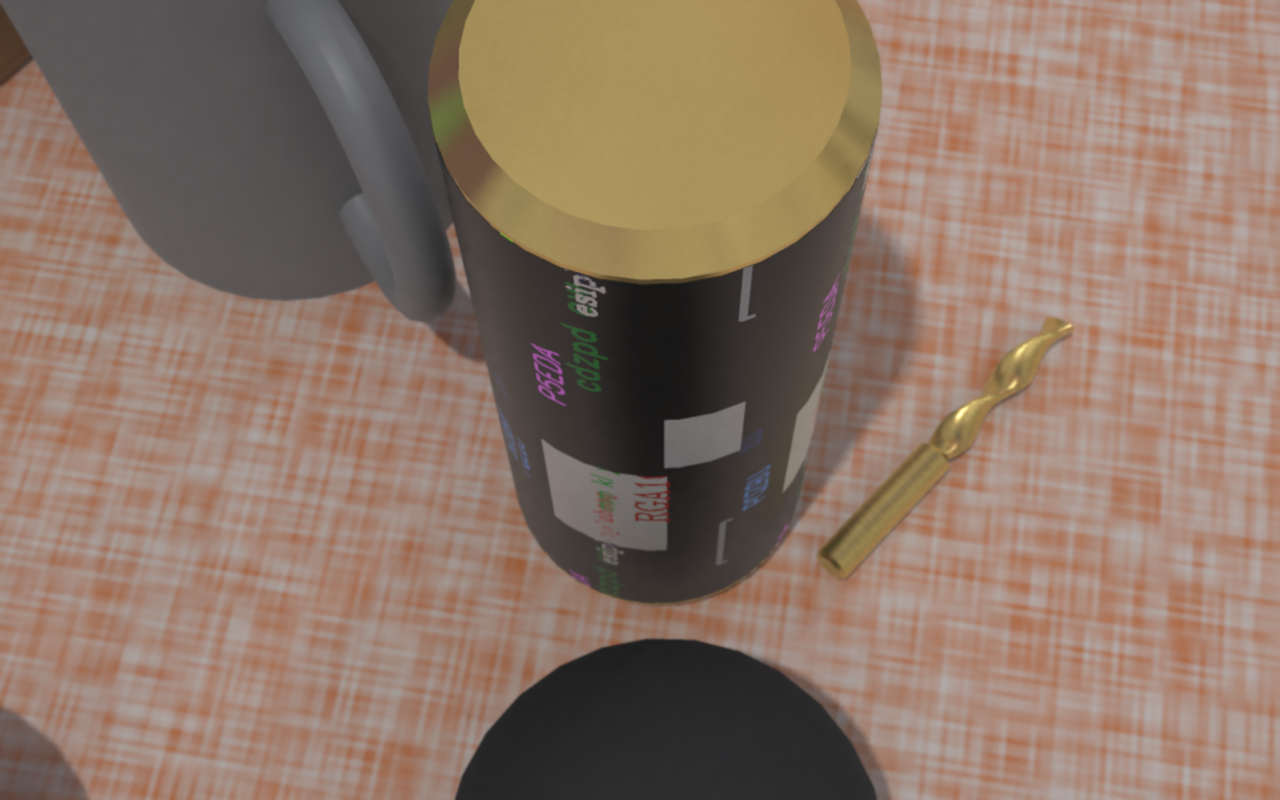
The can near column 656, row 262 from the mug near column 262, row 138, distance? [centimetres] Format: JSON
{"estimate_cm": 11.7}
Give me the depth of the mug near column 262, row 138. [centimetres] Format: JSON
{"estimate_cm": 27.9}
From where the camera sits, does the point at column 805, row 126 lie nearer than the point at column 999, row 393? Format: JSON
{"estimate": true}
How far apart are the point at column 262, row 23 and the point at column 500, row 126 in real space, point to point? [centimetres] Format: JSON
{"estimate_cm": 8.0}
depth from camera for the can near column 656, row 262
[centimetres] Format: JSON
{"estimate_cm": 18.5}
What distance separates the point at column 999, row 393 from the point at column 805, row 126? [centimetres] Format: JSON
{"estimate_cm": 13.8}
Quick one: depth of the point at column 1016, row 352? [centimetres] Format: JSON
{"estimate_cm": 31.9}
